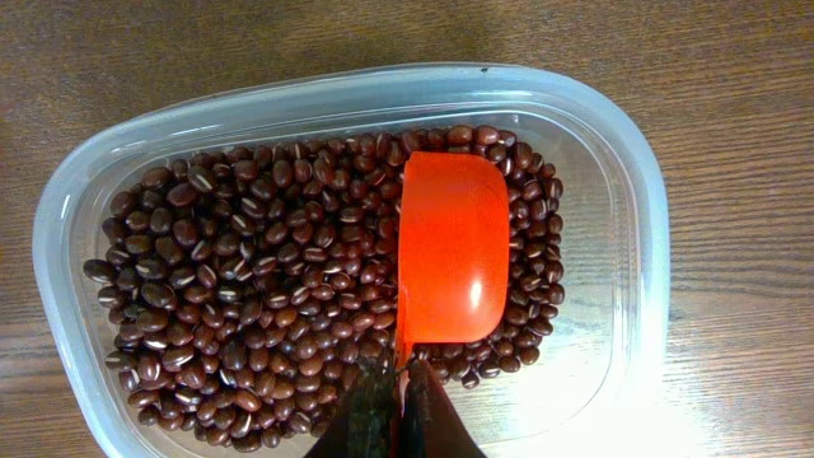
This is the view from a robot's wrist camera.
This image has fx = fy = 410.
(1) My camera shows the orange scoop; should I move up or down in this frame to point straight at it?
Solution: up
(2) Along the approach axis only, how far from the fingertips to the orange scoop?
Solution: 3 cm
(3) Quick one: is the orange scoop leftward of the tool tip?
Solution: no
